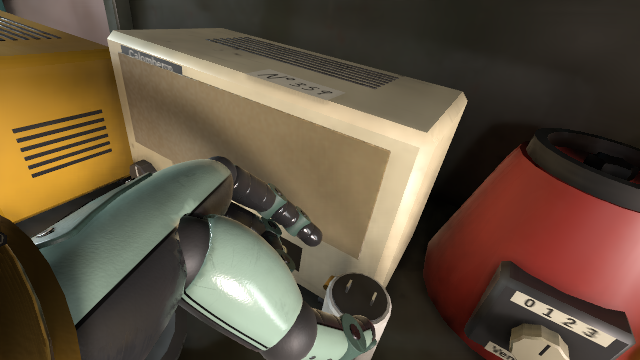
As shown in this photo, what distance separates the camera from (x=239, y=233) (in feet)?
0.26

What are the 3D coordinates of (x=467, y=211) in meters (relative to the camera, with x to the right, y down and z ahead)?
(0.119, 0.025, 0.245)

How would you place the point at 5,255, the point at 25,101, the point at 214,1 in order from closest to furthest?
the point at 5,255
the point at 25,101
the point at 214,1

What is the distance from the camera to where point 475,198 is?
24.4cm

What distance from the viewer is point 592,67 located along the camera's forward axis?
27.9cm

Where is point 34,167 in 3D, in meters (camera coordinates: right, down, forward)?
(-0.234, -0.010, 0.249)

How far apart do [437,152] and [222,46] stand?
0.630ft

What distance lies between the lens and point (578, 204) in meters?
0.18

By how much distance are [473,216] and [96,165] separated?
34.2cm

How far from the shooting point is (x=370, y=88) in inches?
8.09

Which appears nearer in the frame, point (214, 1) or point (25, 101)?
point (25, 101)

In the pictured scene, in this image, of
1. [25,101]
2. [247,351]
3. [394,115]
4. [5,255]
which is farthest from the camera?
[25,101]

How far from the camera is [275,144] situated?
19.4 cm

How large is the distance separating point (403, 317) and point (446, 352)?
3.7cm

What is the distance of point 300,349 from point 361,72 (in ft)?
0.68

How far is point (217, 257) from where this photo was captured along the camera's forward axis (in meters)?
0.07

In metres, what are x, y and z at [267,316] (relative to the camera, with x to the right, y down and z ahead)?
(-0.013, 0.035, 0.078)

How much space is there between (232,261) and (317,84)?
145mm

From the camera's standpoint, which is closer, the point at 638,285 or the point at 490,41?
the point at 638,285

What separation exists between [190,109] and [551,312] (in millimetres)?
270

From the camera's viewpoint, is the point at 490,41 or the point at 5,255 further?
the point at 490,41

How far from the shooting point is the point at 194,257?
0.234 feet

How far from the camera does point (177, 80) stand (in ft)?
0.71
